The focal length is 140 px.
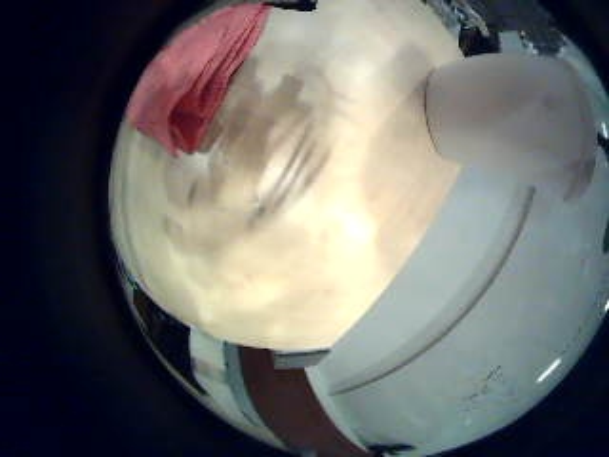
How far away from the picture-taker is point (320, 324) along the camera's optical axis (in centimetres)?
22.4

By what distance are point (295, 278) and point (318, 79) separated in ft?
0.750

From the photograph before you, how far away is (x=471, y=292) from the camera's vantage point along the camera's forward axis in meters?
0.439

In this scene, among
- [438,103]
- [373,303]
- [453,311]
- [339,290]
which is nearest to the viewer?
[438,103]

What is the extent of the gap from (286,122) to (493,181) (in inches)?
30.87

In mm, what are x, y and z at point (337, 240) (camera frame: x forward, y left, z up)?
(173, 35, -49)

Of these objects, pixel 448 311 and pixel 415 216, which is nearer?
pixel 415 216

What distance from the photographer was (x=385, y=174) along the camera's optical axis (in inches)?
6.78

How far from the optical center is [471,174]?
60.9cm

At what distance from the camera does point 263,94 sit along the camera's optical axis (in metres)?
0.085

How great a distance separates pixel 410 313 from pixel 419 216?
0.645 m

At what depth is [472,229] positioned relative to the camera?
53.1cm

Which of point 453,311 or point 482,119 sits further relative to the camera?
point 453,311

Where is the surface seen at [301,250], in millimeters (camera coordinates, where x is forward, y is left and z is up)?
(153, 75, -57)

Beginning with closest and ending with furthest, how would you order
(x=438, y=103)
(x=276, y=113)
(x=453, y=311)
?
(x=276, y=113) < (x=438, y=103) < (x=453, y=311)

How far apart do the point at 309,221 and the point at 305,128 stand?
94mm

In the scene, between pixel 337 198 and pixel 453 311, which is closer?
pixel 337 198

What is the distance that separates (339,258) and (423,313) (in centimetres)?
65.0

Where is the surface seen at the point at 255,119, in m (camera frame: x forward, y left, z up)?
(0.090, 0.092, 0.070)

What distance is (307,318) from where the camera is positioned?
0.201 meters

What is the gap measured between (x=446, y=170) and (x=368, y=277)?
0.762 ft

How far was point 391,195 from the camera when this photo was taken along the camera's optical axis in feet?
0.616

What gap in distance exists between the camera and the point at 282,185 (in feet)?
0.400
